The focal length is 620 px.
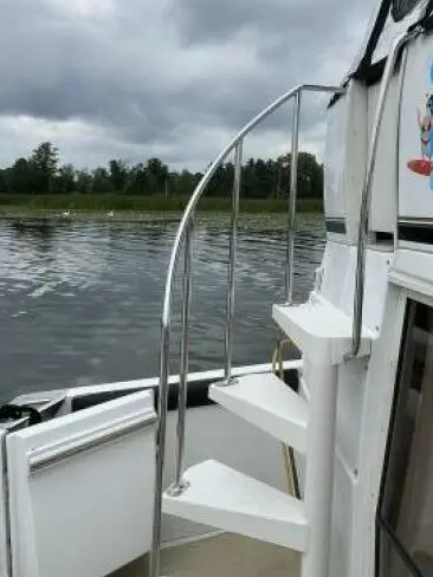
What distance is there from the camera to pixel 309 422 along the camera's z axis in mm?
2011

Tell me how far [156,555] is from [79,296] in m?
15.3

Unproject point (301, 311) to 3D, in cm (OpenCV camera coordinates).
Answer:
(34, 8, 241)

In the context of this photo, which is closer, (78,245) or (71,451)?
(71,451)

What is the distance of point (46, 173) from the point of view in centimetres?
7217

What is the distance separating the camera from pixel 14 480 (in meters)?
2.71

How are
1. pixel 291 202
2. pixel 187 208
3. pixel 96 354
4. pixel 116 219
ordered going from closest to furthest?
1. pixel 187 208
2. pixel 291 202
3. pixel 96 354
4. pixel 116 219

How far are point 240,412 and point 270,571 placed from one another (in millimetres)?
1204

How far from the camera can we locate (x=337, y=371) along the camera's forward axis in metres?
2.03

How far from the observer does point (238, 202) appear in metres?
2.45

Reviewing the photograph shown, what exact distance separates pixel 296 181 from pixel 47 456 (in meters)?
1.50

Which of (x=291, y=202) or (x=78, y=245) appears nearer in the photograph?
(x=291, y=202)

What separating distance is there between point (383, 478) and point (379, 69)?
1383 mm

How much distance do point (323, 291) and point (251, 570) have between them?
4.63 feet

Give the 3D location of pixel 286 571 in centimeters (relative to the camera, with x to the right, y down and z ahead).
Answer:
(35, 130, 310)

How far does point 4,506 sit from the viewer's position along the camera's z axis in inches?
108

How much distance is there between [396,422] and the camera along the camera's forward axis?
197cm

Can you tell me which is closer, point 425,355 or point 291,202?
point 425,355

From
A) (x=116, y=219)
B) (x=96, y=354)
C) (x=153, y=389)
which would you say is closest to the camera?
(x=153, y=389)

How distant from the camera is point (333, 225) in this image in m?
2.61

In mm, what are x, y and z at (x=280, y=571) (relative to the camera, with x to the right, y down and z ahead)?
(325, 1303, 3110)

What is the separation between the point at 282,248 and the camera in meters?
25.6

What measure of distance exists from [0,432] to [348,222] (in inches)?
65.2
